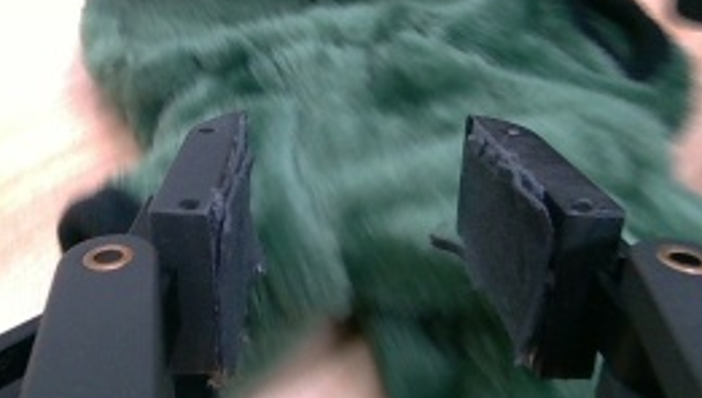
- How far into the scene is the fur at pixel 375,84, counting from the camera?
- Approx. 15.6 cm
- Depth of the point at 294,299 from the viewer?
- Approx. 12.2 cm
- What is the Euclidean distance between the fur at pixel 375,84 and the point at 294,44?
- Approx. 2.4 cm
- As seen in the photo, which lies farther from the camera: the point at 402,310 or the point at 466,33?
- The point at 466,33
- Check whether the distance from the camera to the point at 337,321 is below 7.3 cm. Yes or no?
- No
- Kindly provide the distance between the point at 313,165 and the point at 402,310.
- Approx. 3.8 cm
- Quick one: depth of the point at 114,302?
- Approx. 6.1 cm
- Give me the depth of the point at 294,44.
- Approx. 15.3 cm
